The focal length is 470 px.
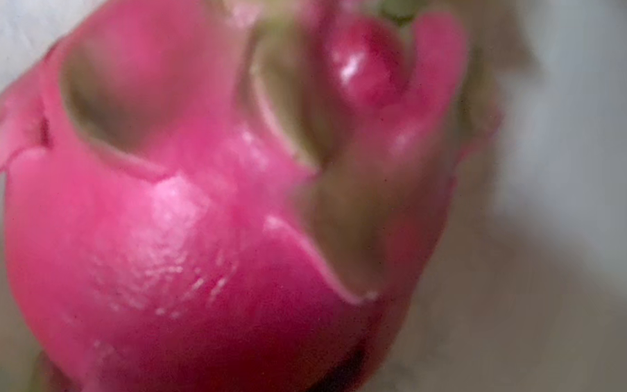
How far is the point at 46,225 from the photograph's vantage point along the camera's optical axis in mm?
76

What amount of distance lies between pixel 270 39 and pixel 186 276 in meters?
0.04

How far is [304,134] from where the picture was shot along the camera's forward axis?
71 millimetres

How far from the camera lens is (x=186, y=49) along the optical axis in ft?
0.25

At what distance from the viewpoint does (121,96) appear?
7.3 cm

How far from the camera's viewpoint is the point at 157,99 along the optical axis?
73 mm

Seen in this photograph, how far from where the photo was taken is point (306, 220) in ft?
0.24

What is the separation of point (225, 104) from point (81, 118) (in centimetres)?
2.3

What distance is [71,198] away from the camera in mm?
74

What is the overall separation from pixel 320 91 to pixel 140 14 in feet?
0.11

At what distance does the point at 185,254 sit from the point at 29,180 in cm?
3.2

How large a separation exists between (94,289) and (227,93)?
3.9cm

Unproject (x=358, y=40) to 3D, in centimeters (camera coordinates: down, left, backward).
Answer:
(-2.4, -0.7, -8.0)

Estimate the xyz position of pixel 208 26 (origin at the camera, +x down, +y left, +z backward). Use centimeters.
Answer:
(-2.6, 1.8, -7.7)

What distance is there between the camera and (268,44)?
7.5 centimetres

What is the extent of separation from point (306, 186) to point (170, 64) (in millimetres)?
30

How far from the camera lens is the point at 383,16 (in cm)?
8.0

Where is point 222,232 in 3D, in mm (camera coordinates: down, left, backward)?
(5, 15, -72)
